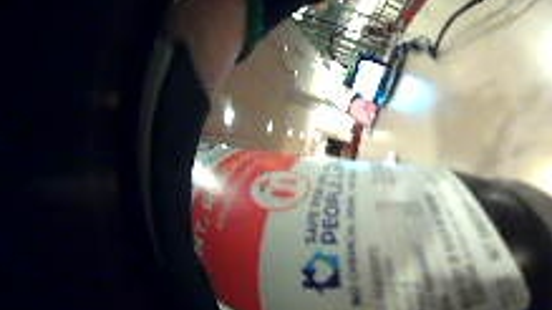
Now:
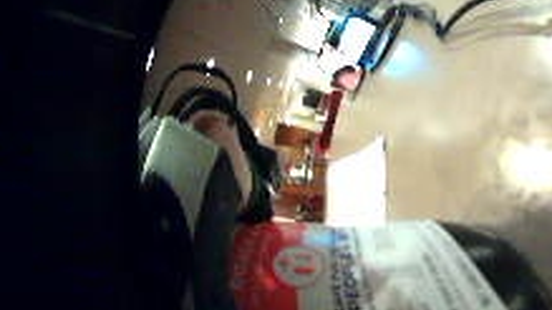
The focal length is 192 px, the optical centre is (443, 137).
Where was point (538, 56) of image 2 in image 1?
[501, 42]
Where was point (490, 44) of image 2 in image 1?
[469, 48]
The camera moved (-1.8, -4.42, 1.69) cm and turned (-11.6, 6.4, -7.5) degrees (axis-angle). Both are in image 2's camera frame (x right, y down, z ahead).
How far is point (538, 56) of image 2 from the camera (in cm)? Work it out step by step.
In image 1: (501, 42)
Lens distortion: too large to triangulate
Estimated depth ≈ 10.8 cm
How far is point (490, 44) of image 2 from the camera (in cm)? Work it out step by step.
In image 1: (469, 48)
Lens distortion: too large to triangulate
Estimated depth ≈ 14.4 cm
